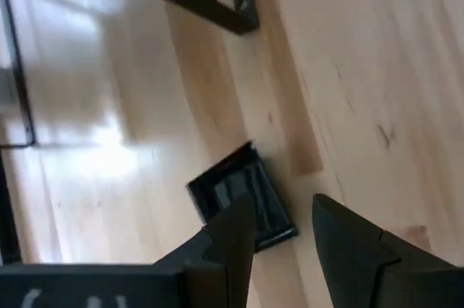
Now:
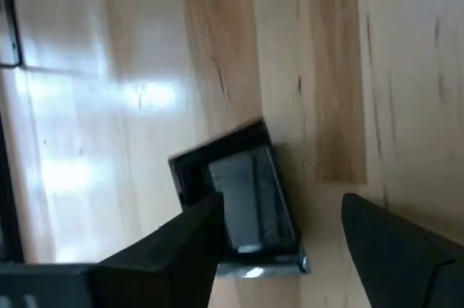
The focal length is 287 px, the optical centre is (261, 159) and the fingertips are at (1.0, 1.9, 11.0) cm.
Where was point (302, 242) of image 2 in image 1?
[292, 221]
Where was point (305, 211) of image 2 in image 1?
[290, 200]
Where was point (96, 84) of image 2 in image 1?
[113, 149]
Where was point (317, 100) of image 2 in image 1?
[282, 125]
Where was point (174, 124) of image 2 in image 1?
[183, 164]
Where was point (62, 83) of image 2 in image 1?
[78, 153]
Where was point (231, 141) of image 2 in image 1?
[232, 159]
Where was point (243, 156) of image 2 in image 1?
[239, 172]
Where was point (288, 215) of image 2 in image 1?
[280, 205]
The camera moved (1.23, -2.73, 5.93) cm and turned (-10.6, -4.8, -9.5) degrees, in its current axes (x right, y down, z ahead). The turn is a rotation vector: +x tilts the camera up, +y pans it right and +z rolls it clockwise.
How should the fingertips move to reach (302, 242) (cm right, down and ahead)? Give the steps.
Same point in image 1: (292, 221)
Lens distortion: small
Corrected for the turn = (292, 221) rotated by (10.6, 4.8, 9.5) degrees = (309, 174)
Parallax in y = 174 - 242 = -68 px
Pixels from centre = 174 - 159 = 15 px
Depth = (focal length * move down - pixels from centre * move ahead) / parallax = (287 * (-2.73) - 15 * 5.93) / (-68) = (-783.51 - 88.95) / (-68) = -872.46 / (-68) = 12.8 cm
Right of the camera = (x - centre x) * depth / focal length = (302 - 261) * 12.8 / 287 = 1.8 cm
Down from the camera = (y - centre y) * depth / focal length = (242 - 159) * 12.8 / 287 = 3.7 cm
From the fingertips = (right, down, depth) - fingertips = (1.8, 3.7, 12.8) - (1.0, 1.9, 11.0) = (0.8, 1.8, 1.8) cm
Between the fingers? no
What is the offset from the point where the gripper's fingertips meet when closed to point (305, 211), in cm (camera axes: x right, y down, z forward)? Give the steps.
Same point in image 1: (290, 200)
Lens distortion: small
Corrected for the turn = (290, 200) rotated by (10.6, 4.8, 9.5) degrees = (311, 153)
Parallax in y = 153 - 211 = -58 px
Pixels from centre = 153 - 159 = -6 px
Depth = (focal length * move down - pixels from centre * move ahead) / parallax = (287 * (-2.73) - (-6) * 5.93) / (-58) = (-783.51 - (-35.58)) / (-58) = -747.93 / (-58) = 12.9 cm
Right of the camera = (x - centre x) * depth / focal length = (305 - 261) * 12.9 / 287 = 2.0 cm
Down from the camera = (y - centre y) * depth / focal length = (211 - 159) * 12.9 / 287 = 2.3 cm
From the fingertips = (right, down, depth) - fingertips = (2.0, 2.3, 12.9) - (1.0, 1.9, 11.0) = (1.0, 0.4, 1.9) cm
Between the fingers? no
